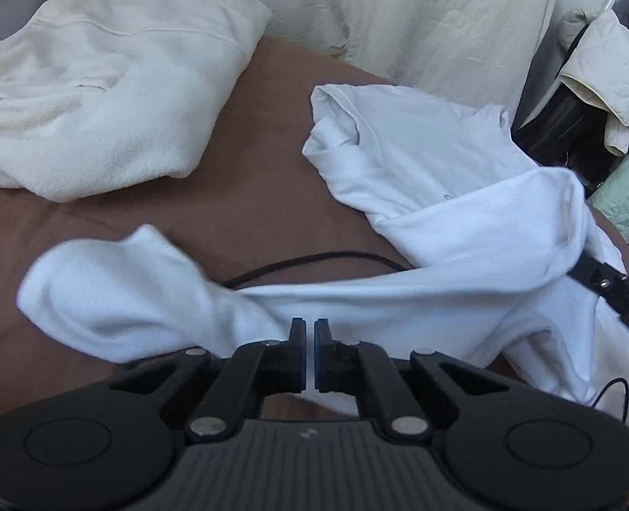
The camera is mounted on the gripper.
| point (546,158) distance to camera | 87 cm |
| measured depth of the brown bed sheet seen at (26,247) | 16 cm |
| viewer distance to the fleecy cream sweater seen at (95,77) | 19 cm |
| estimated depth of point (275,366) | 10 cm |
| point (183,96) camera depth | 22 cm |
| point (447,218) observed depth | 22 cm |
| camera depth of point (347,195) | 28 cm |
